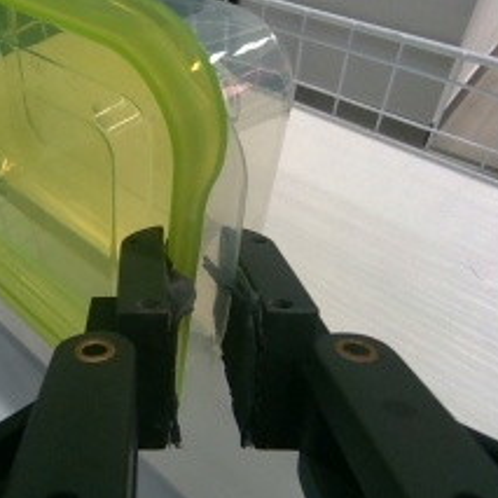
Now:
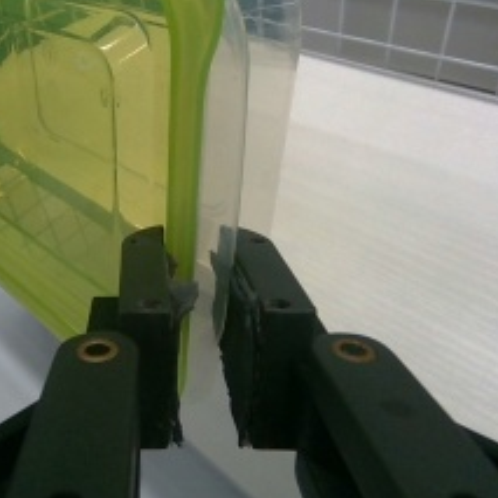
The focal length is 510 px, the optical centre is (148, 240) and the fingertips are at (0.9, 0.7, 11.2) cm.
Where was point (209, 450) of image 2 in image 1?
[174, 465]
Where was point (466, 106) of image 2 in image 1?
[399, 158]
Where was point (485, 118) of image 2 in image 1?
[414, 170]
